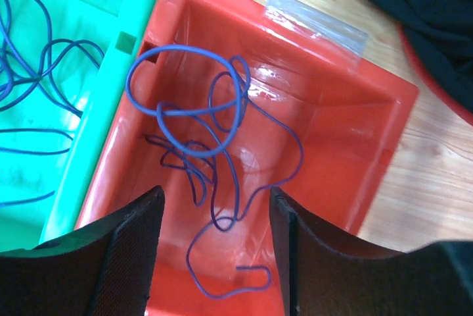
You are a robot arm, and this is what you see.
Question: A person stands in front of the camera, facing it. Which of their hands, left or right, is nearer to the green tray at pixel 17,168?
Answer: Right.

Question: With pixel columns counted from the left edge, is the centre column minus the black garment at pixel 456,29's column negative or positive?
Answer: Negative.

